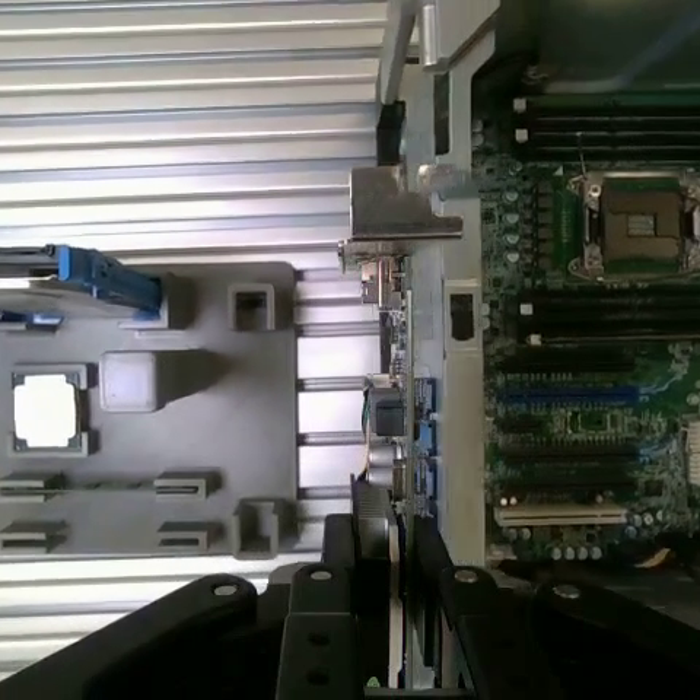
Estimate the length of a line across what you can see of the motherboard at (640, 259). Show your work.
Actual size: about 30.2 cm
Endpoints: (639, 97), (644, 540)
Size in the image = sqrt((644 - 639)^2 + (540 - 97)^2) = 443 px
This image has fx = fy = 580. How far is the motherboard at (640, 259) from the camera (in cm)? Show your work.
Depth = focal length * actual size / size in the image = 580 * 30.2 / 443 = 39.5 cm
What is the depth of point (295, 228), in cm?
41.5
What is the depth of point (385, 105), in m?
0.359
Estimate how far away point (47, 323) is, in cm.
40.2
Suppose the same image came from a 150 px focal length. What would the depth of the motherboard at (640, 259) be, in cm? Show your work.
Depth = focal length * actual size / size in the image = 150 * 30.2 / 443 = 10.2 cm
